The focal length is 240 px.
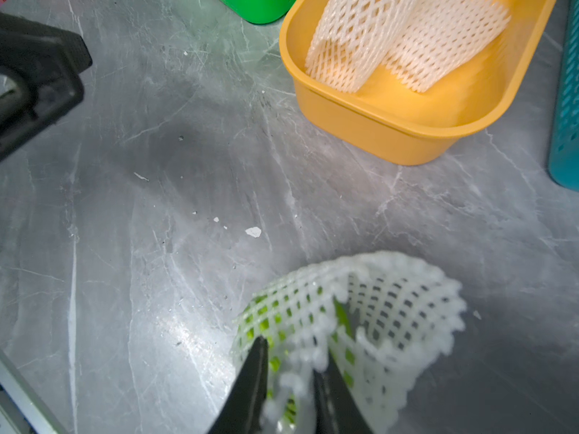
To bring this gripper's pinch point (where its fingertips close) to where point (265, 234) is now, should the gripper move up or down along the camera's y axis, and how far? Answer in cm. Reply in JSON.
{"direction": "up", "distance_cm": 3.5}

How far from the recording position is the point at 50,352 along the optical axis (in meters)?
0.194

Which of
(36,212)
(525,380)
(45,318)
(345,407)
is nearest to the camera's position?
(345,407)

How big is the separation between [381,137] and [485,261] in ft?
0.387

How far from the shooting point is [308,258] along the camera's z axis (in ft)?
0.655

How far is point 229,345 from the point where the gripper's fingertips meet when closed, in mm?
109

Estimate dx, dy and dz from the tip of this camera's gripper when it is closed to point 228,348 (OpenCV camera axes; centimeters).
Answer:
(-4.4, 4.5, 9.0)

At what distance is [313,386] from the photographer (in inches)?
2.93

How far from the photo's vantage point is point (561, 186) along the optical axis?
0.659 ft

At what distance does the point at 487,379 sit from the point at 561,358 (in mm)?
51

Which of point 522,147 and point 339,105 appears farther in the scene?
point 522,147

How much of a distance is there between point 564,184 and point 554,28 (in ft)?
0.541

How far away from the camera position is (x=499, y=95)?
0.156 meters

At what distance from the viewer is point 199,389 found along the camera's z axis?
7.09 inches

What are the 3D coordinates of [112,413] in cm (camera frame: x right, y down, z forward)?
(-13.2, 13.6, 17.9)

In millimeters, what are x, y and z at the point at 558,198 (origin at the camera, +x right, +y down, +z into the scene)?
(212, -14, 198)

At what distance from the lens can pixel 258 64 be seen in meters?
0.257

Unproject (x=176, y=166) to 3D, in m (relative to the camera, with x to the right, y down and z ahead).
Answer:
(-0.110, -0.047, 0.232)

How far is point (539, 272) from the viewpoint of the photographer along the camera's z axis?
18.6cm

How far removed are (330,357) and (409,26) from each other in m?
0.257

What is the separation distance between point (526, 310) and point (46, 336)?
371 mm

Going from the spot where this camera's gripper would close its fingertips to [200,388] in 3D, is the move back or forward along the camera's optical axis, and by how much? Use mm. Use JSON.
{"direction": "forward", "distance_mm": 84}

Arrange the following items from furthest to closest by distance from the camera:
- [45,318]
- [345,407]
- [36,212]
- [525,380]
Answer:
1. [36,212]
2. [45,318]
3. [525,380]
4. [345,407]

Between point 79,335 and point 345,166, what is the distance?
261mm

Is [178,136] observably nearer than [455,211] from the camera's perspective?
No

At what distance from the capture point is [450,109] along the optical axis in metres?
0.220

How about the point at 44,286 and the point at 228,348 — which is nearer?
the point at 228,348
